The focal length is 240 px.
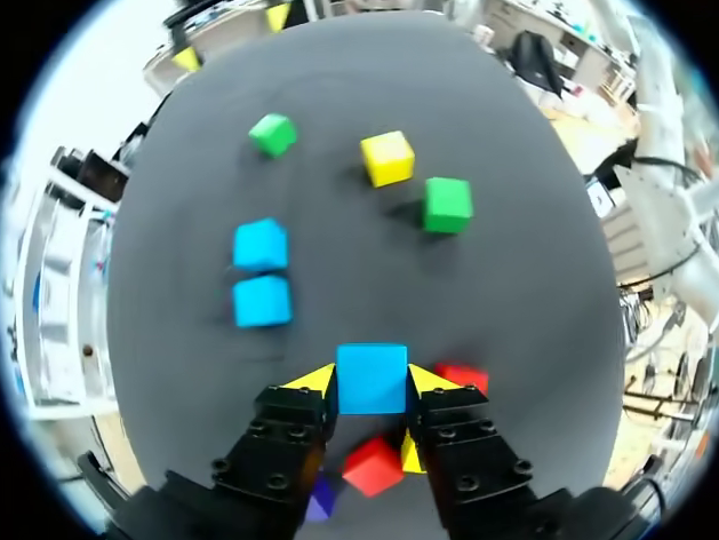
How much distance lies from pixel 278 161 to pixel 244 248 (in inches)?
4.14

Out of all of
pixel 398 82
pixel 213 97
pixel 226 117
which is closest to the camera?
pixel 398 82

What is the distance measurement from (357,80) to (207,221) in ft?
0.794

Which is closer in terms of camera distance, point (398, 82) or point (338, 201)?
point (338, 201)

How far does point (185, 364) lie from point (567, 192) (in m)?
0.430

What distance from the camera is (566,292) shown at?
15.5 cm

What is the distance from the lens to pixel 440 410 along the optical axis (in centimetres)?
6.5

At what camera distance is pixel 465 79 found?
222 mm

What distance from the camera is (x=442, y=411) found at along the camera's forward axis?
65mm

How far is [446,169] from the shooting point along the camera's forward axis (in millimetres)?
192

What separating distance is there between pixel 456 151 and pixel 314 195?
0.138 meters

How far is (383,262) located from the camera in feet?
0.587

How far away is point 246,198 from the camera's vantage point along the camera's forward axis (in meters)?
0.207

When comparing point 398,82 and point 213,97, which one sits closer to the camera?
point 398,82

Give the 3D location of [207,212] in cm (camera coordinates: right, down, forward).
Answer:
(-16.0, -6.1, 21.1)

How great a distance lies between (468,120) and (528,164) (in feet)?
0.261

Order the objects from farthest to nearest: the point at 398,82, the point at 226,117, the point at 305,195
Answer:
the point at 226,117 → the point at 398,82 → the point at 305,195

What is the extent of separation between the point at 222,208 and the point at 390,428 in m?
0.248

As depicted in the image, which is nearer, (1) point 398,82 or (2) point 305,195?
(2) point 305,195

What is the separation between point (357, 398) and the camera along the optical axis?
0.092 metres

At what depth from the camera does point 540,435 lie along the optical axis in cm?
12.8

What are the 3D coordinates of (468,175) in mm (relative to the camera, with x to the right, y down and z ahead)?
(96, -86, 188)

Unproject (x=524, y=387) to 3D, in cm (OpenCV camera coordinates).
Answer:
(13.2, 9.4, 14.3)
